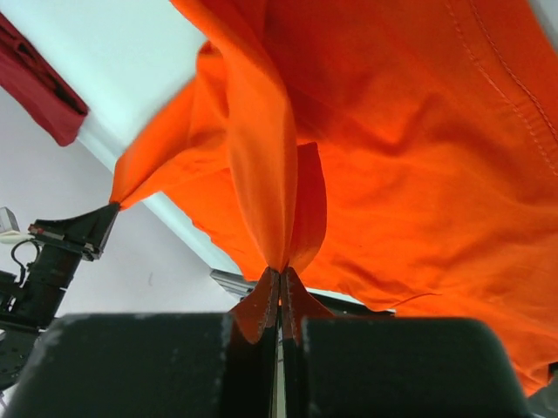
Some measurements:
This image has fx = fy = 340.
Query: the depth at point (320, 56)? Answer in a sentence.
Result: Point (320, 56) has a depth from the camera of 21.4 centimetres.
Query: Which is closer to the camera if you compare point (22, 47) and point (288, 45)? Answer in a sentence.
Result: Of point (22, 47) and point (288, 45), the one in front from the camera's view is point (288, 45).
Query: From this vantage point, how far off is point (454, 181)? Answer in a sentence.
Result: The picture puts point (454, 181) at a depth of 22.3 centimetres.
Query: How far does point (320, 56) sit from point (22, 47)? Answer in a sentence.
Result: A straight line from point (22, 47) to point (320, 56) would be 56.0 centimetres long.
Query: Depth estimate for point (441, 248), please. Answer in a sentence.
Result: The range from the camera to point (441, 248) is 28.4 centimetres.
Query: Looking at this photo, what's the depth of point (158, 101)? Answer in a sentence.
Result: The distance from the camera to point (158, 101) comes out to 42.0 centimetres.
